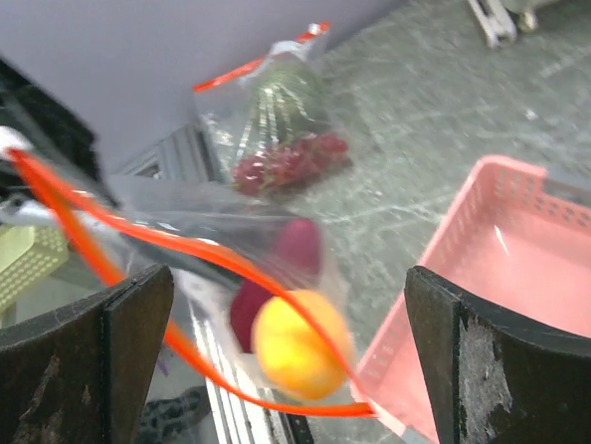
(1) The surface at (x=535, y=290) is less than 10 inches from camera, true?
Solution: No.
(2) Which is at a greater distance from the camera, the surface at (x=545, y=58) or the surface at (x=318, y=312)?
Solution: The surface at (x=545, y=58).
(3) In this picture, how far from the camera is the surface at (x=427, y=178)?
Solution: Around 21 inches.
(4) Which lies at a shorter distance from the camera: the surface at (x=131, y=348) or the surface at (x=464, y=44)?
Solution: The surface at (x=131, y=348).
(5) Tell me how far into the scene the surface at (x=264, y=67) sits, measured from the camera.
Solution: Around 23 inches.
